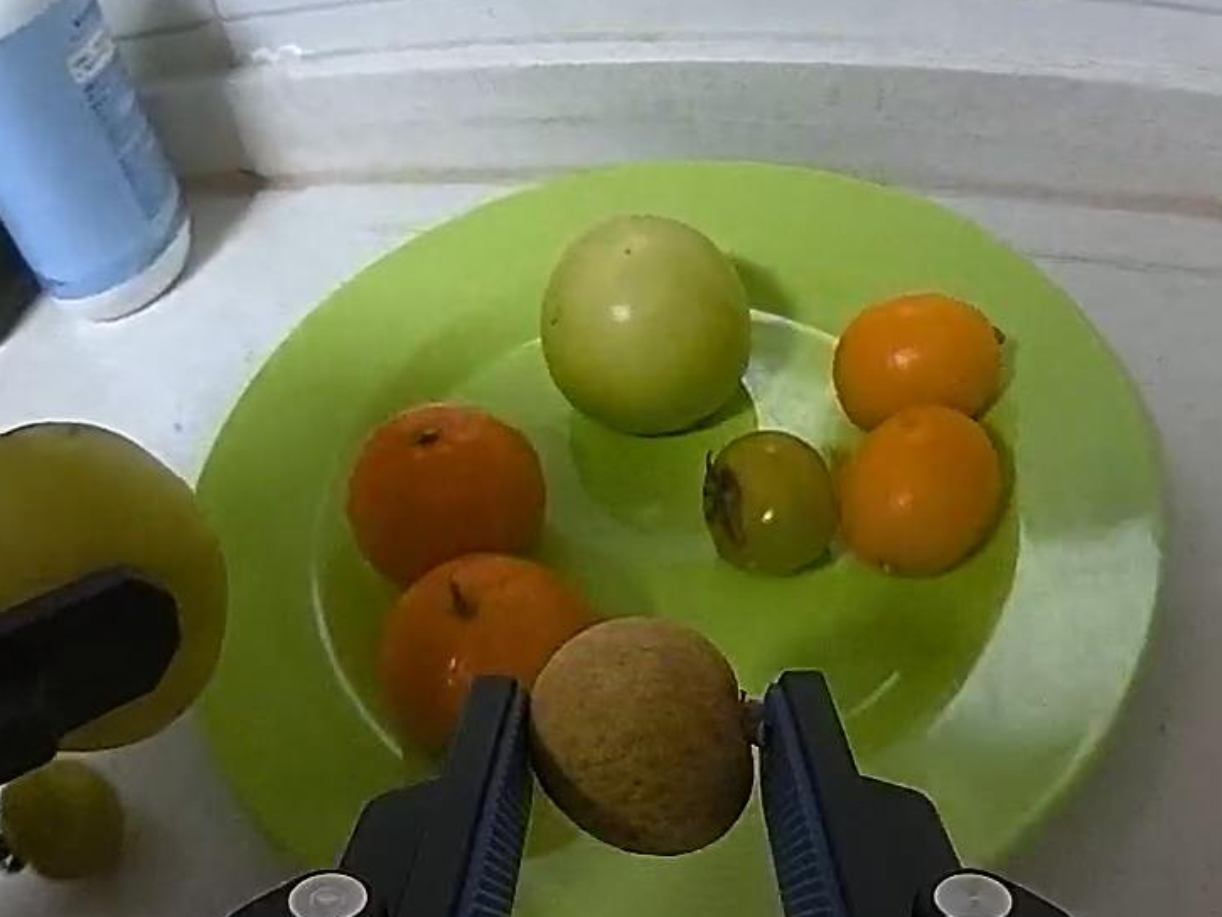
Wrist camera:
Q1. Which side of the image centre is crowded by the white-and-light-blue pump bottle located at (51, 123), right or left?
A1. Left.

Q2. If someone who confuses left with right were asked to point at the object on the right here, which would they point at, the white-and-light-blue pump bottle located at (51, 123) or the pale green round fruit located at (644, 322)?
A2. The white-and-light-blue pump bottle.

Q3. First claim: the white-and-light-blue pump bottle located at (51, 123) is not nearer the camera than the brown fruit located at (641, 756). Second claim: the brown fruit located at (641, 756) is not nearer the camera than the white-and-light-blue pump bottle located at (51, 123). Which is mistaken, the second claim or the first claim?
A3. The second claim.

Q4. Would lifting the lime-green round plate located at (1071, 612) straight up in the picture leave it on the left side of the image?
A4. No.

